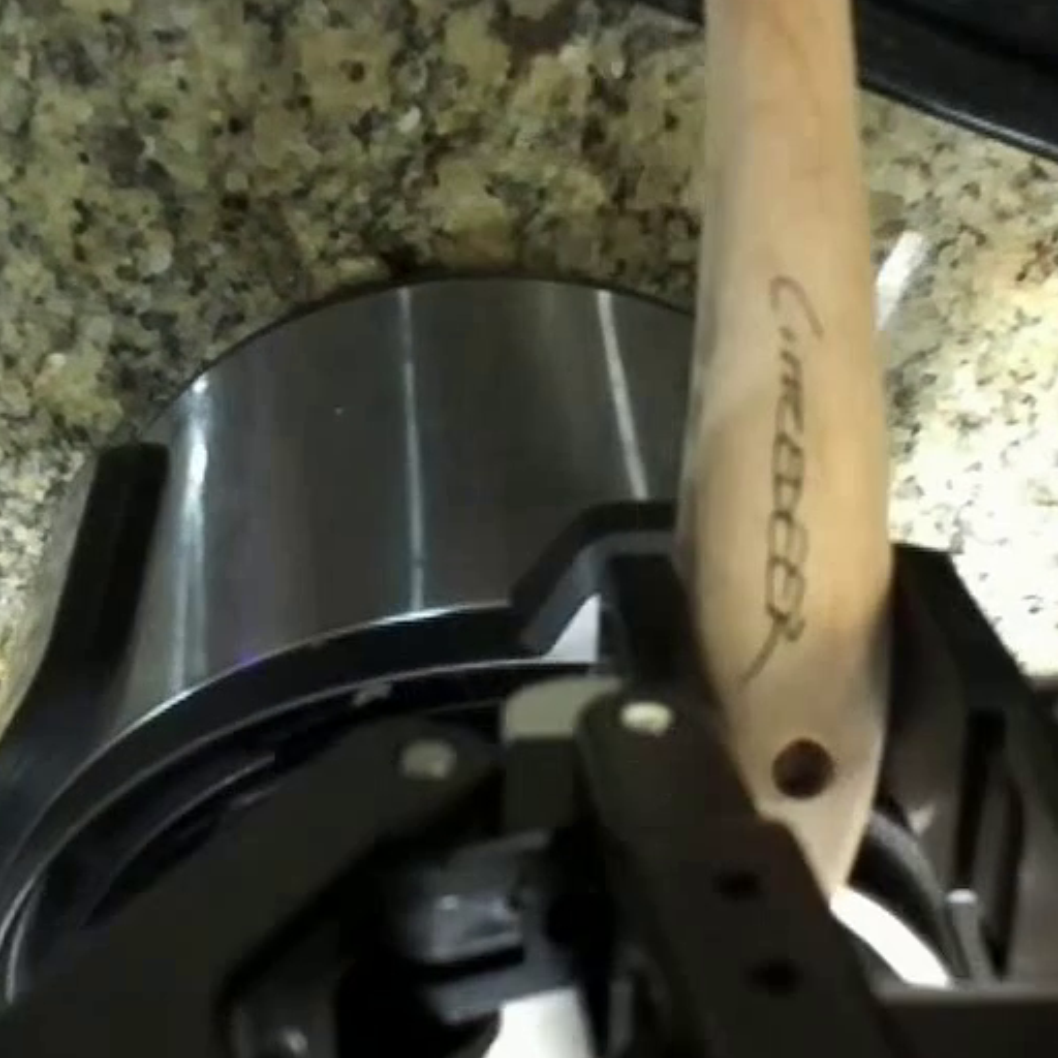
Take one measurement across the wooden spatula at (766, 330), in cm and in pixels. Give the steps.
Real size ≈ 1.9 cm
Opposite edges: (697, 330), (875, 330)
Size in pixels = 875 − 697 = 178 px
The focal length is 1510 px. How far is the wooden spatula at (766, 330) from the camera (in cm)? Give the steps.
Depth = focal length × real size / size in pixels = 1510 × 1.9 / 178 = 16.1 cm
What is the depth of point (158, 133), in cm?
40.9
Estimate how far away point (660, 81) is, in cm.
41.1
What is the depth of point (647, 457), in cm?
34.4
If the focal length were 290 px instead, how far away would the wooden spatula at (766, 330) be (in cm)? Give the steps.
Depth = focal length × real size / size in pixels = 290 × 1.9 / 178 = 3.1 cm
